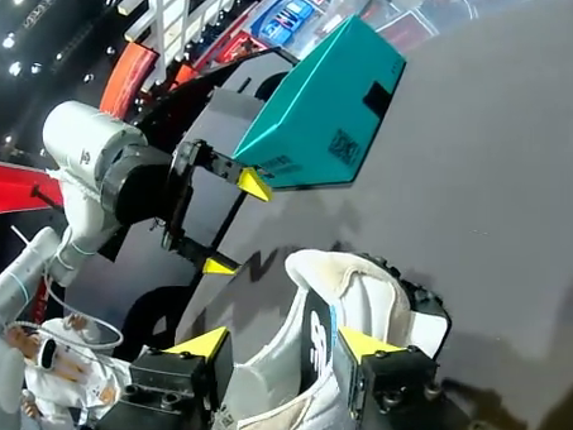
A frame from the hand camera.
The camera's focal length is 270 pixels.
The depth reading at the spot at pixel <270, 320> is 386mm.
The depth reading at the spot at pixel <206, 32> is 5841mm.
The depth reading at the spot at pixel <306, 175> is 475mm.
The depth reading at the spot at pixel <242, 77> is 2533mm.
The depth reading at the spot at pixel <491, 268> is 154mm.
